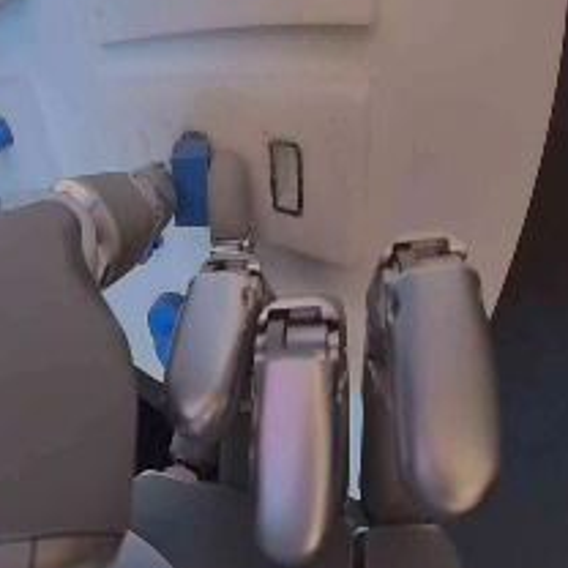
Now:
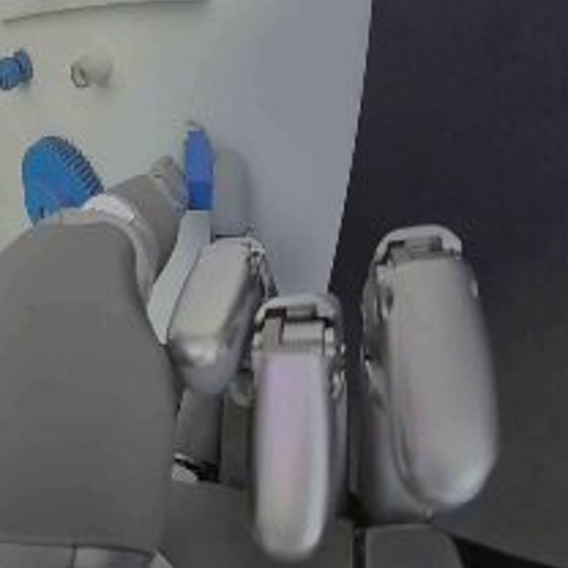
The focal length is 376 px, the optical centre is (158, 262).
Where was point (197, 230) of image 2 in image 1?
hidden
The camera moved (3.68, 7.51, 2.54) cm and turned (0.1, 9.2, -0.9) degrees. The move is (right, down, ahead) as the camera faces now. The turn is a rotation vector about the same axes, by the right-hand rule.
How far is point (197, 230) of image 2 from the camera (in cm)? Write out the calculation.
In image 1: hidden, so can't triangulate
Depth by eye ≈ 18.8 cm
